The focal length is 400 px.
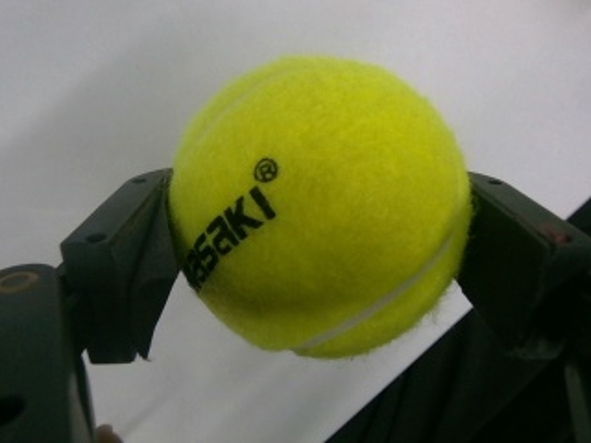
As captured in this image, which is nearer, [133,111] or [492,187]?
[492,187]

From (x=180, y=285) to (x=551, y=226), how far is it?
145mm

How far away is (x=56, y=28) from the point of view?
0.143m

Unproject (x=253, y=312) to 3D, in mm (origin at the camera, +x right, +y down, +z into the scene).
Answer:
(-9, 20, 87)

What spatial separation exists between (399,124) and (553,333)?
52 millimetres

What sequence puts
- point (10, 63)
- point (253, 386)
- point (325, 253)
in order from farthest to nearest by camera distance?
point (253, 386) > point (10, 63) > point (325, 253)

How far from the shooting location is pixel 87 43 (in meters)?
0.147

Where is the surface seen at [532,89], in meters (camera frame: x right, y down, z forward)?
(0.124, -0.069, 0.208)

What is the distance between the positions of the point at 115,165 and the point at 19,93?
0.041m

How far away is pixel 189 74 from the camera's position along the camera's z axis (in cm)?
16.0

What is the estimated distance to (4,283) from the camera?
69 millimetres

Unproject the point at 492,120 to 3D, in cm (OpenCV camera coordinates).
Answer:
(10.1, -5.2, 20.5)

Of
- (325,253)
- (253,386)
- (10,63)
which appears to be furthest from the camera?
(253,386)

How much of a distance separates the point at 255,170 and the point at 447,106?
0.151m

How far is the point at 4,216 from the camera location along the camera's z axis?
152 mm

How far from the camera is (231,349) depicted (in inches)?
7.61

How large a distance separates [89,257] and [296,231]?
0.038 meters

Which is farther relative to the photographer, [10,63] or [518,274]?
[10,63]

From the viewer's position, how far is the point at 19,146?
0.148 m

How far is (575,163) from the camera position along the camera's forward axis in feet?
0.747

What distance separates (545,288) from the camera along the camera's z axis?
0.076 meters
